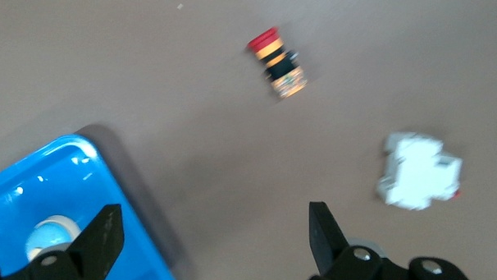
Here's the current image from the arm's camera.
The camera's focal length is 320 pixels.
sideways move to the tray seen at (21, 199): 28 cm to the left
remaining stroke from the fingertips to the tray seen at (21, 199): 26 cm
